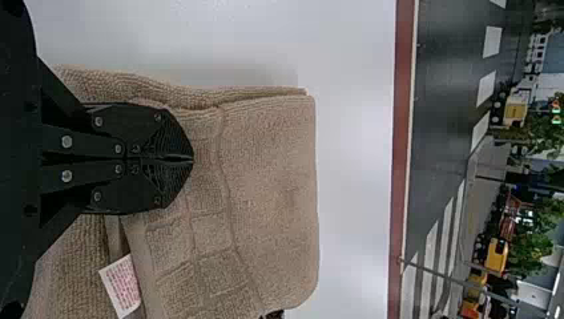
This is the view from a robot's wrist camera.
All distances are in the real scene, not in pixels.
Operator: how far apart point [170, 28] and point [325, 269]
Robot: Around 302mm
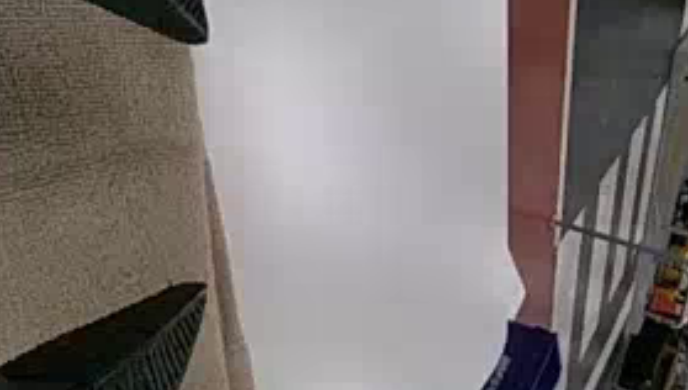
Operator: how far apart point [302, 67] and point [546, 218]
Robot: Around 3415mm
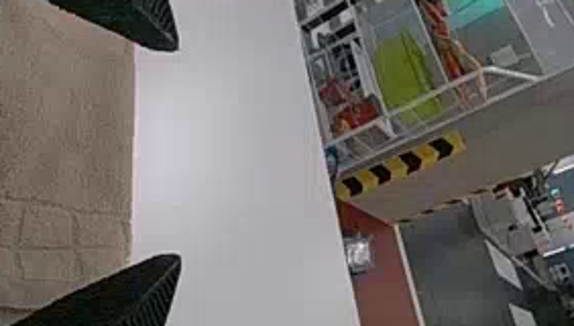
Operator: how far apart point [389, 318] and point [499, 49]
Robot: Around 1762mm
